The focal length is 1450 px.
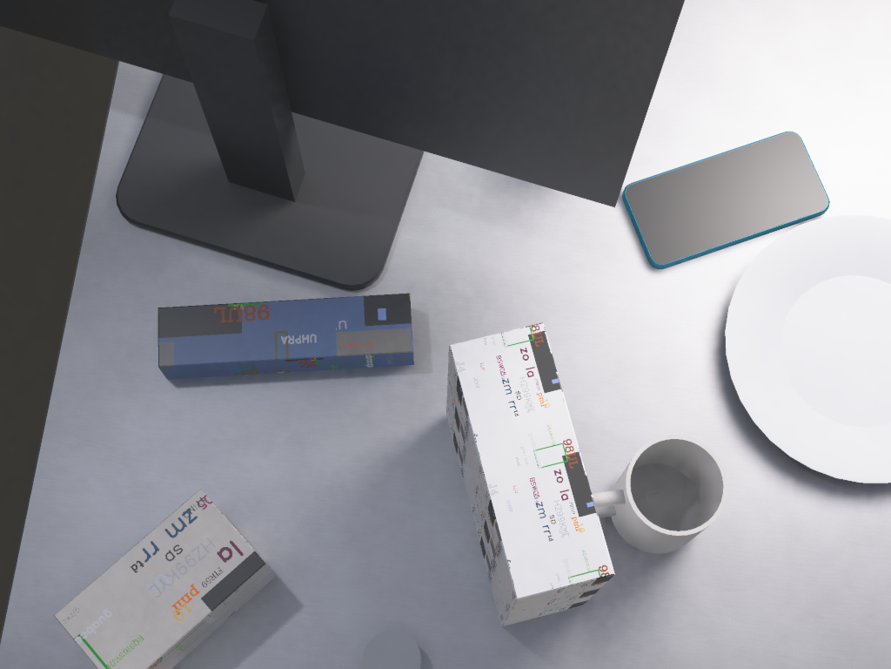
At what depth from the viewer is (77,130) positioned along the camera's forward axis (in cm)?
185.9

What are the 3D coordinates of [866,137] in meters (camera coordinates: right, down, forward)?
(0.338, -0.159, 1.165)

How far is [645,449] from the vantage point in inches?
39.28

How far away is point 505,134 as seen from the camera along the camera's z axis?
958 millimetres

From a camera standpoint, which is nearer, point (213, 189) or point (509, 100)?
point (509, 100)

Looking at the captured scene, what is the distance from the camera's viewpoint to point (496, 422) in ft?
2.937

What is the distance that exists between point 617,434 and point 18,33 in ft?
2.898

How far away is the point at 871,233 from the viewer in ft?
3.697

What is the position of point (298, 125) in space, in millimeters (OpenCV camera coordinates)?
(-117, -167, 1153)

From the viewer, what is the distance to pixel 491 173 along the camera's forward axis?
3.785 feet

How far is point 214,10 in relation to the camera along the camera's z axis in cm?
88.1

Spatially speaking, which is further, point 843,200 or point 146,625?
point 843,200

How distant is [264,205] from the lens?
3.721 ft

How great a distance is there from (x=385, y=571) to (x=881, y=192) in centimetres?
49.3

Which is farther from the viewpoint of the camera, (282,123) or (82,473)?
(82,473)

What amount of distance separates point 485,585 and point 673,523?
5.79 inches

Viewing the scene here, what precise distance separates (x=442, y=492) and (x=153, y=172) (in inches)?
13.39

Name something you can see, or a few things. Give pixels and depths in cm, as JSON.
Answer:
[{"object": "monitor", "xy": [371, 77], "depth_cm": 93.9}, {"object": "box", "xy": [524, 475], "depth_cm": 88.6}]
